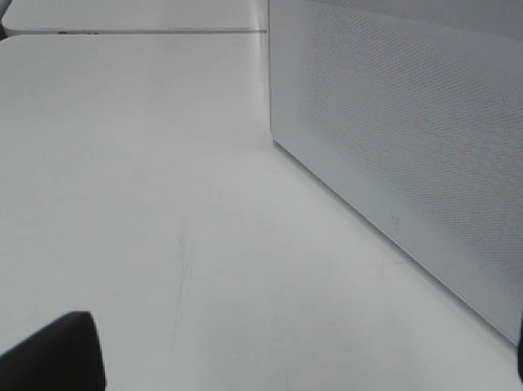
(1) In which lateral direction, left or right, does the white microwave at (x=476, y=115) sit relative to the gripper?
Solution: right
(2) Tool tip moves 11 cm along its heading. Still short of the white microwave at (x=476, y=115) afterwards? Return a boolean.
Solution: true
